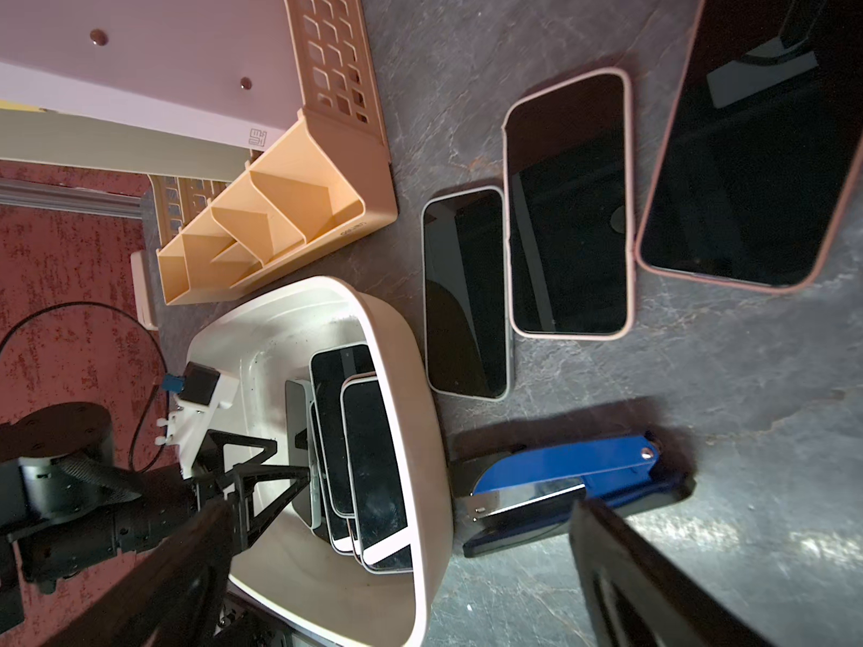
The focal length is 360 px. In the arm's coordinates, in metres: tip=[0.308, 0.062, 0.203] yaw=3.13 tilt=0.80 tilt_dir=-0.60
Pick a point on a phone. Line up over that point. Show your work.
Phone: at (463, 219)
Going straight down, the gripper lands at: (589, 387)
Gap right in the picture ≈ -0.091 m
Gap up in the picture ≈ 0.113 m
Picture right, in the arm's axes = (cos(yaw), sin(yaw)) = (cos(3.13), sin(3.13)) = (-1.000, 0.012)
Picture up, in the arm's axes = (-sin(yaw), cos(yaw)) = (-0.012, -1.000)
Move = gap right * picture right + gap up * picture up = -0.091 * (-1.000, 0.012) + 0.113 * (-0.012, -1.000) = (0.090, -0.114) m
Goal = tip + move = (0.308, 0.062) + (0.090, -0.114) = (0.398, -0.052) m
Length of the move = sqrt(0.090^2 + (-0.114)^2) = 0.145 m
Lined up before moving (within 0.02 m)? 0.145 >= 0.02, so no
